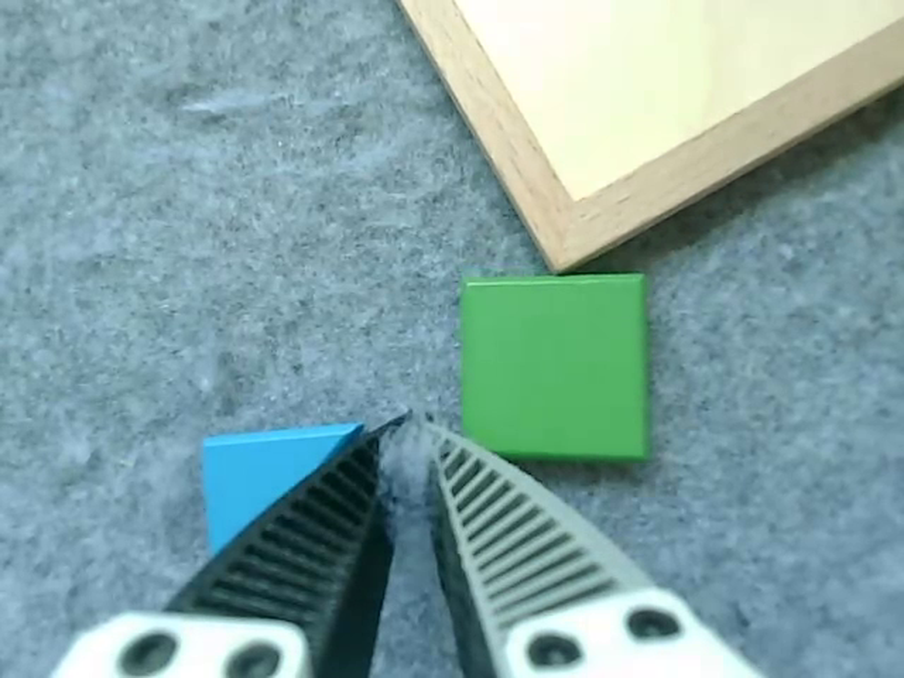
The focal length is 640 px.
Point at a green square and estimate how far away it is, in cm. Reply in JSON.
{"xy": [554, 367], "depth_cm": 12.0}
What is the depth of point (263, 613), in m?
0.08
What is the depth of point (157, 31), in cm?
14.8
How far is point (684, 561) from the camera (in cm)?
12.3
